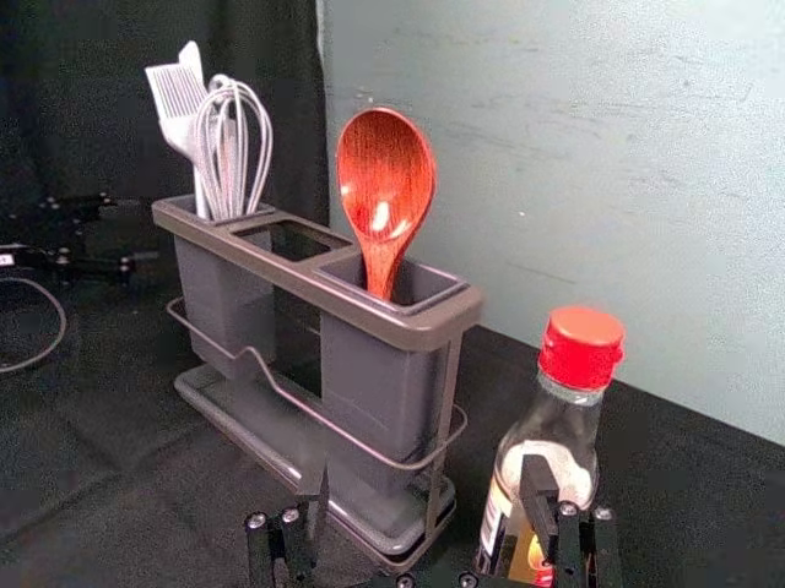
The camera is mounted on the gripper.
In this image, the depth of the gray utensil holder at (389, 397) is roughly 9.2 inches.
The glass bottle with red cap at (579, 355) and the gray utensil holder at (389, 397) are 3.6 inches apart.
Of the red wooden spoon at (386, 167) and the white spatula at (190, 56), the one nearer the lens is the red wooden spoon.
